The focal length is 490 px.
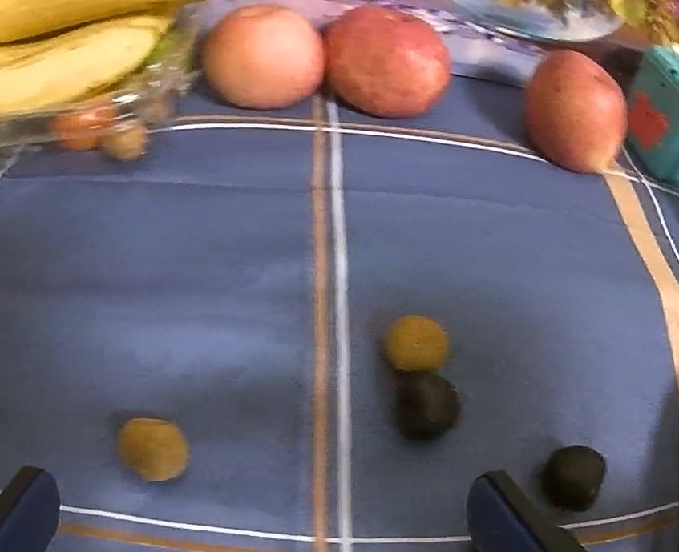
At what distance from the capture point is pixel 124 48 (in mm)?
222

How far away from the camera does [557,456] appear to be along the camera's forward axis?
0.185m

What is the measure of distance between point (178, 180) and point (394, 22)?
0.529 feet

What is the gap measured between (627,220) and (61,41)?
35.8 cm

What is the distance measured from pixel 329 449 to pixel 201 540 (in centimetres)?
6.1

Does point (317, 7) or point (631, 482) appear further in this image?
point (317, 7)

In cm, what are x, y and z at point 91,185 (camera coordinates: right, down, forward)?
(-13.4, -5.3, 24.3)

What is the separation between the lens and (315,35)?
27.5 centimetres

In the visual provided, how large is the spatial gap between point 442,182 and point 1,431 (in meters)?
0.257

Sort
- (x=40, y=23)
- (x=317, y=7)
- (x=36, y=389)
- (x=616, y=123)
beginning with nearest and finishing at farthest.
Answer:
(x=36, y=389) → (x=40, y=23) → (x=616, y=123) → (x=317, y=7)

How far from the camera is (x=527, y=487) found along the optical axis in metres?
0.187

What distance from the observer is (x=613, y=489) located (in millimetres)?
190

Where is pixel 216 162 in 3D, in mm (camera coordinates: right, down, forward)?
(-66, -64, 261)

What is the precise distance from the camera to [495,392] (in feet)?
0.683

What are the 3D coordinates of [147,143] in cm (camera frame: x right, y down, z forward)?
(-10.9, -8.0, 26.5)

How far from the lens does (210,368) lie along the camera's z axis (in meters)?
0.196

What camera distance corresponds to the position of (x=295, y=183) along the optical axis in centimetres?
25.8

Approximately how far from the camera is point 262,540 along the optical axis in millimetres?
162

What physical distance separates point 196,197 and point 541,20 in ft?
0.942

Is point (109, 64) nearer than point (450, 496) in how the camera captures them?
No

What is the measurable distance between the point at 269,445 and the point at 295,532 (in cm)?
3.6

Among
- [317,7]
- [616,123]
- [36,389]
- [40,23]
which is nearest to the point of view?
[36,389]

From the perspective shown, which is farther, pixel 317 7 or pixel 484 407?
pixel 317 7
